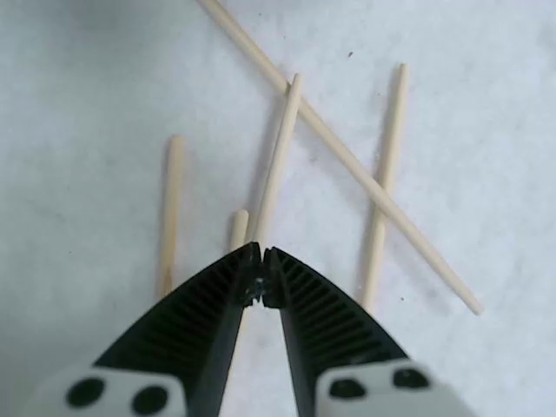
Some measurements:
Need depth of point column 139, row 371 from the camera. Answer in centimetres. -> It's 7.8 centimetres away.
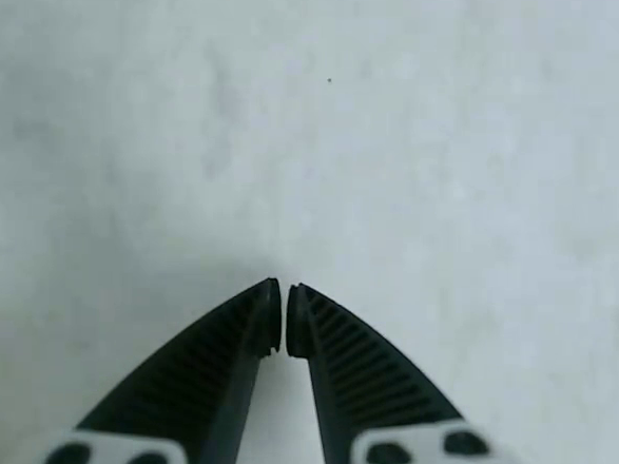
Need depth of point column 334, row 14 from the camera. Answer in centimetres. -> It's 14.6 centimetres away.
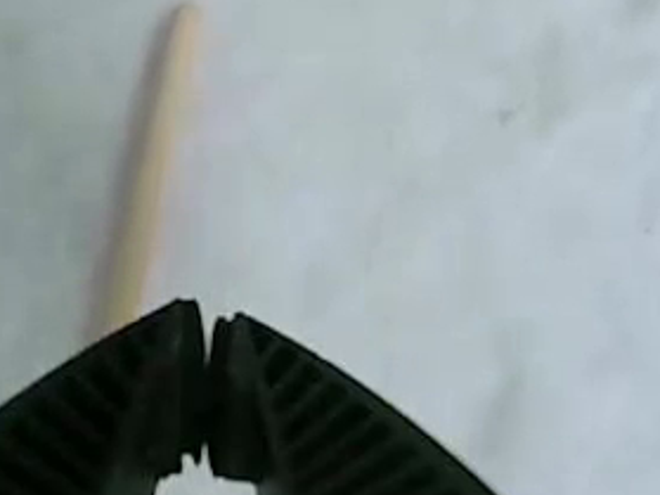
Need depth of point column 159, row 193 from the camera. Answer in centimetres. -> It's 18.0 centimetres away.
